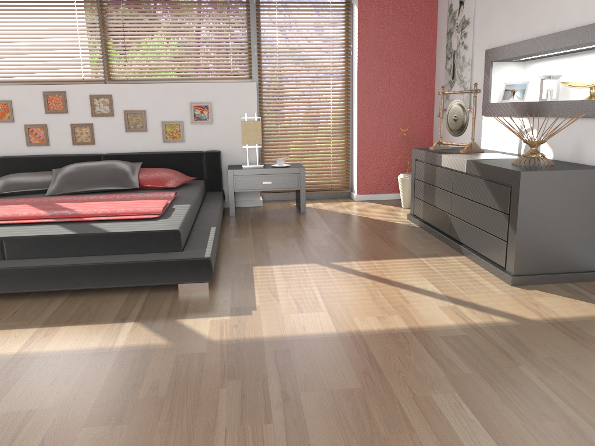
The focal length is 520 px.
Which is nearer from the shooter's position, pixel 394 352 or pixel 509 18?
pixel 394 352

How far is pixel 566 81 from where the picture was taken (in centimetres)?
352

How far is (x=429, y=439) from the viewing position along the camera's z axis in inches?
58.4

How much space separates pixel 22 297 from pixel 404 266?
2137 millimetres

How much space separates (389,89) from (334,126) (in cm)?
67

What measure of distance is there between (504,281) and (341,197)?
9.46ft

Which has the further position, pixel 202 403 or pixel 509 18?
pixel 509 18

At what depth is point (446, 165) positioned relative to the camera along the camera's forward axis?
3.57 metres

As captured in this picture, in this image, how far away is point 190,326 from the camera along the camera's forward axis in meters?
2.30

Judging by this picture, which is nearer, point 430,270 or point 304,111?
point 430,270

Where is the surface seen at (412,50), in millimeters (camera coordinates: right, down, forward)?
(1141, -1710, 5097)

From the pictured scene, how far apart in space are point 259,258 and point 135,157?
204cm

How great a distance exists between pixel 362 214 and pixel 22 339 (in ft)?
10.1

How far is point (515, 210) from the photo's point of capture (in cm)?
270

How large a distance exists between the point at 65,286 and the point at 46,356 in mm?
673

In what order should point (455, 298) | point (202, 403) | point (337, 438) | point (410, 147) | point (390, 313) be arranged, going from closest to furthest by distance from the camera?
point (337, 438)
point (202, 403)
point (390, 313)
point (455, 298)
point (410, 147)

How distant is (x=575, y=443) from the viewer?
1455 millimetres

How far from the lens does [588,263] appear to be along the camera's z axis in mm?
2779

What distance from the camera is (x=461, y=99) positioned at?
455cm

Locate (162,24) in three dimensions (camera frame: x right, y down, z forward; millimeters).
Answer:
(-1297, -1913, 4969)

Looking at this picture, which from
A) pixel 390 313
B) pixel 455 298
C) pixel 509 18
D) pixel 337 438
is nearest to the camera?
pixel 337 438

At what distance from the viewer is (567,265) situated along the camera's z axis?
277cm

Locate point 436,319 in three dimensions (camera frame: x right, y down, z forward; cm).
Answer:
(63, 44, 232)
